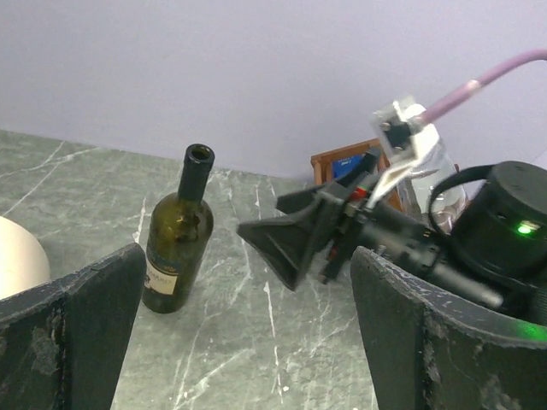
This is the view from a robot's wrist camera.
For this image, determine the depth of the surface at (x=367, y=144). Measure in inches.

24.7 in

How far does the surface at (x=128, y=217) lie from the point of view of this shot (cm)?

63.4 cm

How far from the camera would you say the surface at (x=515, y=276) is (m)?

0.239 m

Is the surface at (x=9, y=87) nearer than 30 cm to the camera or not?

No

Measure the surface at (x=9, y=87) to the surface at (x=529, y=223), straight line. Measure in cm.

75.8 cm

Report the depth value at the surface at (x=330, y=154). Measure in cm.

65.0 cm

